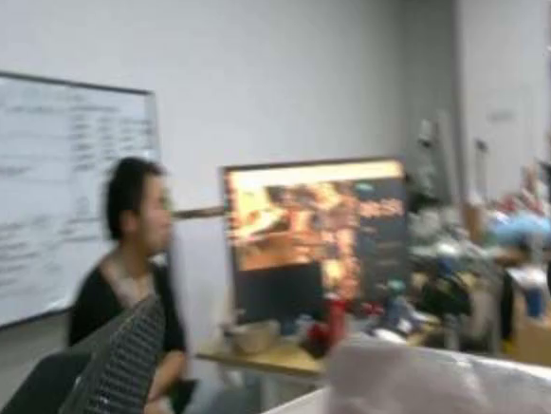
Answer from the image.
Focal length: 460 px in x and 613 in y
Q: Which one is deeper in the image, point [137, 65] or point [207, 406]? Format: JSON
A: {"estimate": "point [137, 65]"}
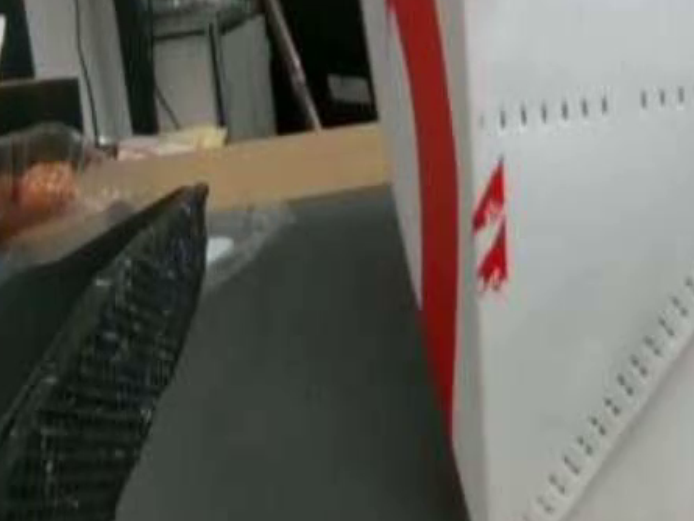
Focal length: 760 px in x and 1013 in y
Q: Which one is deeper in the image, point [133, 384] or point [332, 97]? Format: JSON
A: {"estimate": "point [332, 97]"}
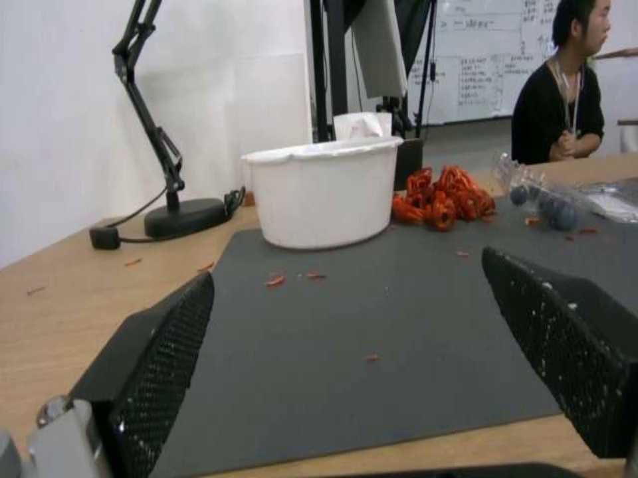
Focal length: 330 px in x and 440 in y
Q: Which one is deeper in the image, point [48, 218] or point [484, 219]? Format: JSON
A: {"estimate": "point [48, 218]"}
